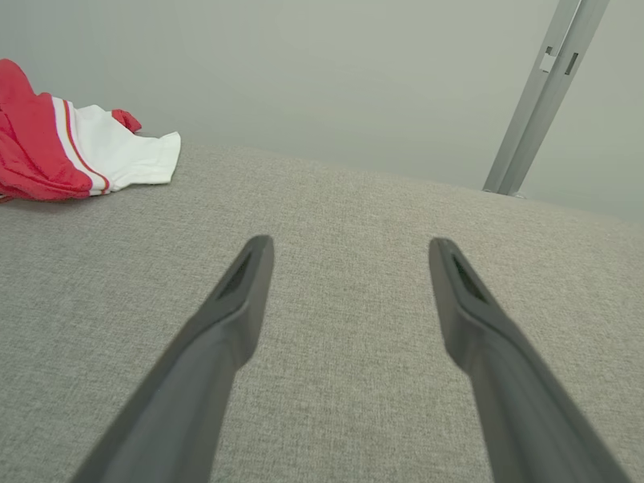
Which one is farther, camera-wise: point x=424, y=146 or point x=511, y=251?
Point x=424, y=146
Along the viewing direction, how far away is point x=514, y=255?
~31.8 cm
Can you tell how far point x=595, y=33 is from the camera?
~57.6 cm
Looking at this photo, is point x=506, y=72 or point x=621, y=254 farther from where the picture was taken?
Point x=506, y=72
At what distance from the camera does point x=90, y=129 appear?
~35.9 cm
What's the 3D distance point x=90, y=129 to point x=621, y=254?
~50.7 cm
